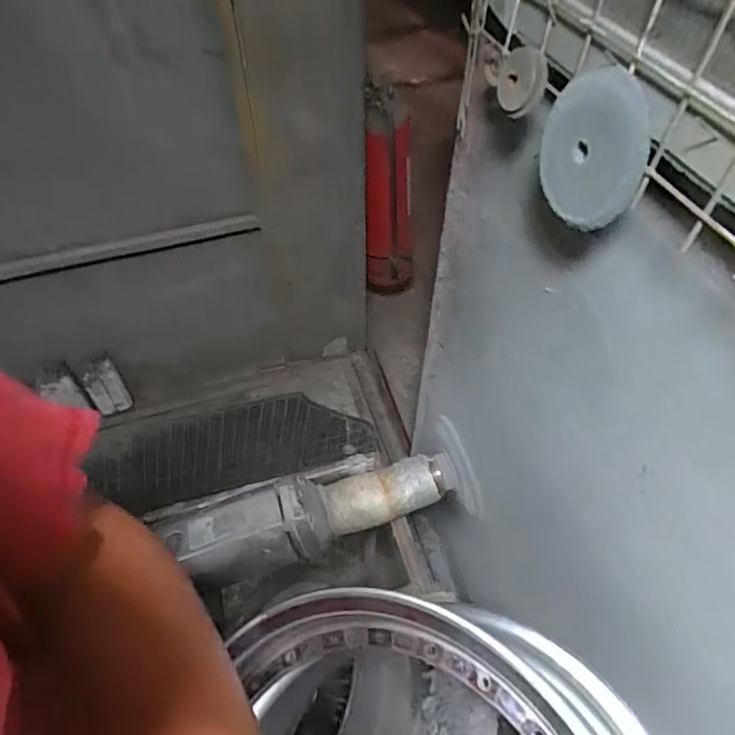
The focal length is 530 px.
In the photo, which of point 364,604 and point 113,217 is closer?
point 364,604

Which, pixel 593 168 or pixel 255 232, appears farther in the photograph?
pixel 255 232

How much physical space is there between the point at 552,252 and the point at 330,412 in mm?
1055

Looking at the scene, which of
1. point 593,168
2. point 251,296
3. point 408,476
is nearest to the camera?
point 593,168

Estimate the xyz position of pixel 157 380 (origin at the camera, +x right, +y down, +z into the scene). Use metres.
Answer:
(-0.657, 0.040, 1.653)

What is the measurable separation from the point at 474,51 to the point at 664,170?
0.972 feet

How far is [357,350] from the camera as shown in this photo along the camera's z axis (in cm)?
173.8

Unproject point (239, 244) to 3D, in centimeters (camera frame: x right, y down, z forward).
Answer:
(-32.9, -31.6, 136.2)

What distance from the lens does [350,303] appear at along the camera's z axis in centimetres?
173.2

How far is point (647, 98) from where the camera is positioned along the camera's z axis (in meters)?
0.356

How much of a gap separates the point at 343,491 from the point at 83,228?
1240mm

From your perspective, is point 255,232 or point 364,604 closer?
point 364,604

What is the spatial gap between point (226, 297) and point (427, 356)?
0.749 metres

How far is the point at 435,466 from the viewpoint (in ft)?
2.103

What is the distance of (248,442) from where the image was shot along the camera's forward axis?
5.104 feet

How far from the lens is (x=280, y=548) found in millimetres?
587

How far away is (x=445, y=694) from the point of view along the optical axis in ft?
1.822

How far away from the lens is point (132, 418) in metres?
1.535

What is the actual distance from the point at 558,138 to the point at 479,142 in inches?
9.11

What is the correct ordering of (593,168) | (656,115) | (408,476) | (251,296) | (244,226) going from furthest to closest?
(251,296) > (244,226) > (408,476) > (593,168) > (656,115)

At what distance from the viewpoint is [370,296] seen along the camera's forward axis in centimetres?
177.4

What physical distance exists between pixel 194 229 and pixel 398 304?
2.486 ft

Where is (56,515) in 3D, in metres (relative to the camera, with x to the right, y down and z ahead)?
(-0.161, 0.077, 0.273)
